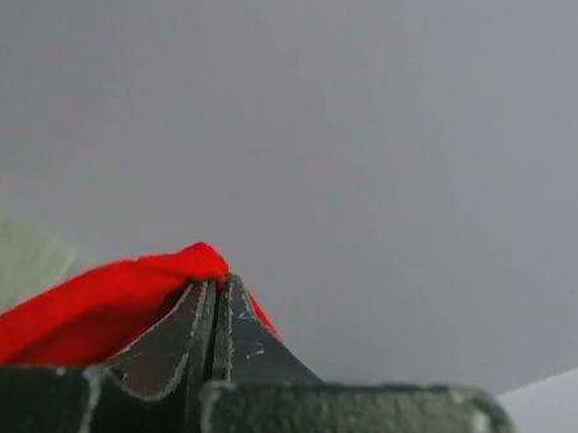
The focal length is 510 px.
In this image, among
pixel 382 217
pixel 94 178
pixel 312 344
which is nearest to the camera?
pixel 94 178

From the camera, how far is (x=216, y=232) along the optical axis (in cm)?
67.4

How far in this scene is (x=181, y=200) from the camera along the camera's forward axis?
63.2cm

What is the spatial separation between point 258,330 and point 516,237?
2.251 feet

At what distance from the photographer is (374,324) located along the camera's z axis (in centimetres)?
82.9

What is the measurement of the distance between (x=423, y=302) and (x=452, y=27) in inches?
16.96

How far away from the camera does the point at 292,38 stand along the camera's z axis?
1.645 ft

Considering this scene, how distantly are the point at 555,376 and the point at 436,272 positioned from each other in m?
0.410

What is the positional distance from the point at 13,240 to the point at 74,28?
0.958 feet

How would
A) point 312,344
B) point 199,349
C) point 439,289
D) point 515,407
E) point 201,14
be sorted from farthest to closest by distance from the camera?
1. point 515,407
2. point 312,344
3. point 439,289
4. point 201,14
5. point 199,349

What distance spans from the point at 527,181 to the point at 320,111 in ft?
0.912

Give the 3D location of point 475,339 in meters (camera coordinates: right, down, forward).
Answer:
(0.311, 0.207, 0.873)

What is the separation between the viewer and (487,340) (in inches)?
34.52

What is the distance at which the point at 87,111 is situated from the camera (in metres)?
0.539

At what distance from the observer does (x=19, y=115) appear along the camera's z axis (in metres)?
0.537

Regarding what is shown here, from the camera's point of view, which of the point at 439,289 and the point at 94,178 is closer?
the point at 94,178

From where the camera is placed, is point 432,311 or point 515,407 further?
point 515,407

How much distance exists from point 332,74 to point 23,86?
327 mm

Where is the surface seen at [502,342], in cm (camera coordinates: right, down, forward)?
(35.9, 21.3, 88.1)

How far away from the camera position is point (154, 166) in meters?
0.595

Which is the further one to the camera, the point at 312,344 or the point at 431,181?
the point at 312,344

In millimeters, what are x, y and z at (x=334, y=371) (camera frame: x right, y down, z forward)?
(82, 282, 923)

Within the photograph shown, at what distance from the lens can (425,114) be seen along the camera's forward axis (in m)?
0.570
